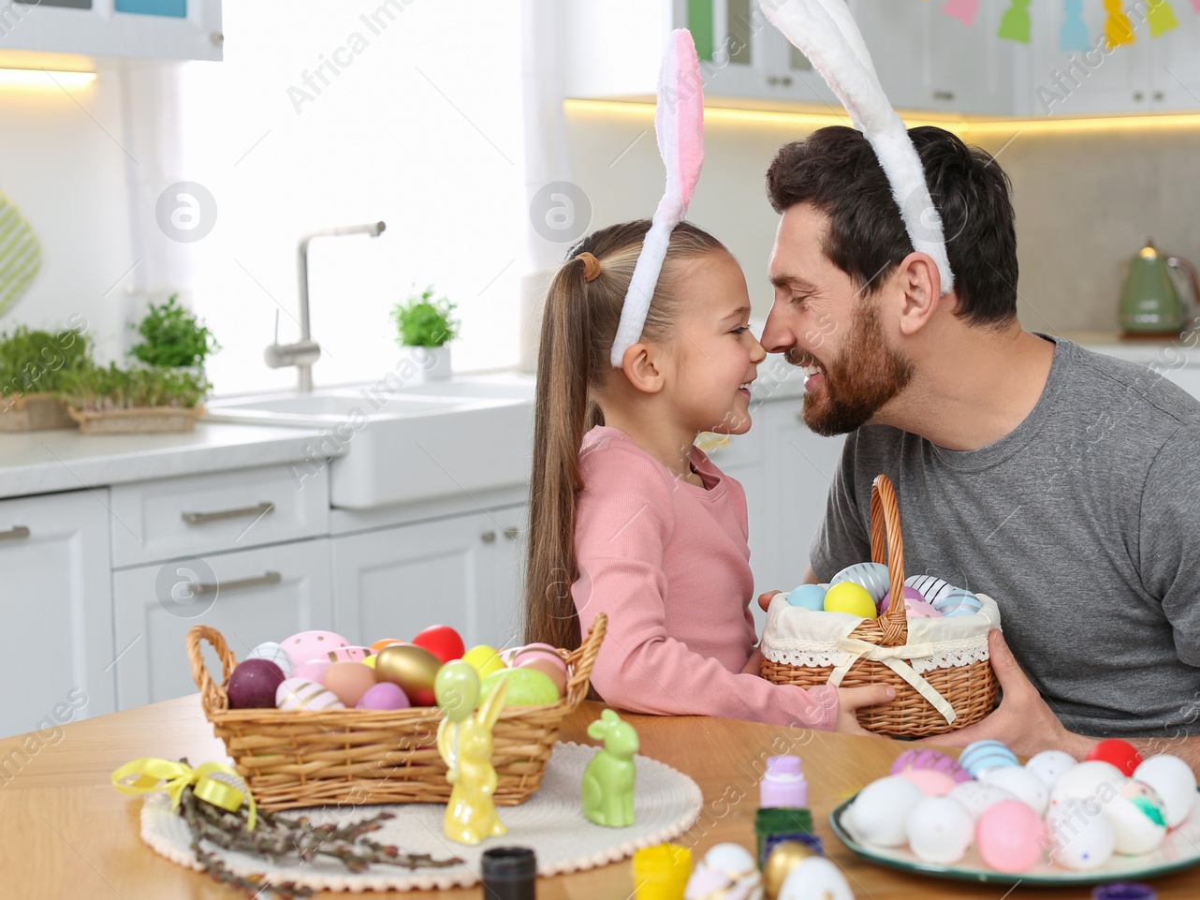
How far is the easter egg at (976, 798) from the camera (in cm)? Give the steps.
Edges: (946, 796), (1015, 797)
Physical size: about 4.3 cm
Size in the image = sqrt((1015 - 946)^2 + (797 - 796)^2) = 69 px
Focal length: about 3250 px
Depth = focal length * physical size / size in the image = 3250 * 4.3 / 69 = 202.5 cm
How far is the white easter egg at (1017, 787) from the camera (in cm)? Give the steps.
Edges: (979, 772), (1046, 810)
Physical size: about 4.7 cm
Size in the image = sqrt((1046 - 979)^2 + (810 - 772)^2) = 77 px
Depth = focal length * physical size / size in the image = 3250 * 4.7 / 77 = 198.4 cm
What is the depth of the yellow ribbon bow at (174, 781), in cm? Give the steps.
Edges: (112, 773), (256, 810)
Physical size: about 9.7 cm
Size in the image = sqrt((256 - 112)^2 + (810 - 773)^2) = 149 px
Depth = focal length * physical size / size in the image = 3250 * 9.7 / 149 = 211.6 cm
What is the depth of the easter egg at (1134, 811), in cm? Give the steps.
Edges: (1132, 778), (1132, 854)
Physical size: about 4.7 cm
Size in the image = 854 - 778 = 76 px
Depth = focal length * physical size / size in the image = 3250 * 4.7 / 76 = 201.0 cm
